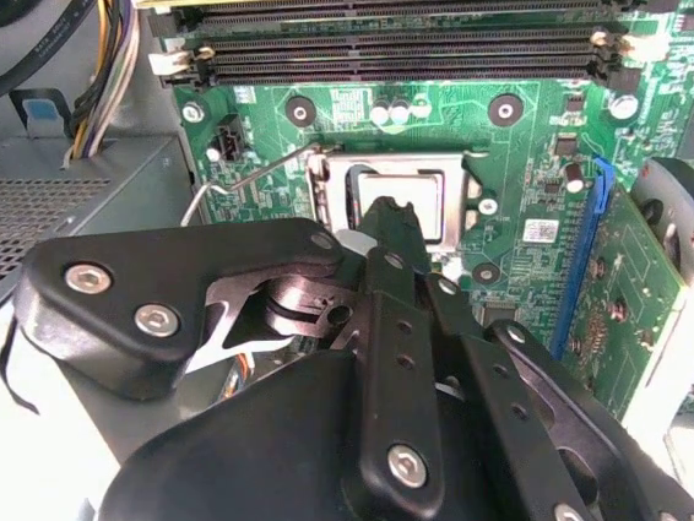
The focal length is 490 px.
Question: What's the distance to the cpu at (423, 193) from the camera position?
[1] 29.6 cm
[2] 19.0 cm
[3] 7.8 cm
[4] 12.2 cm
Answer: 2

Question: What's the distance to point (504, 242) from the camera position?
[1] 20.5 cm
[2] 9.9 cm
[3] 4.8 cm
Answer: 1

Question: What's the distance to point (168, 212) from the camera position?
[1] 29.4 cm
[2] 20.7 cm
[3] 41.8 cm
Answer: 2

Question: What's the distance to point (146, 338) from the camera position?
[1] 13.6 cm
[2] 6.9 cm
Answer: 2

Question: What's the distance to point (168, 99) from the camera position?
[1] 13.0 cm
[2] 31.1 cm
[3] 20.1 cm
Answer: 3

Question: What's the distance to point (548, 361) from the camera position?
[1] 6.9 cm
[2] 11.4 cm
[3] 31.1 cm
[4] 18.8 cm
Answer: 2

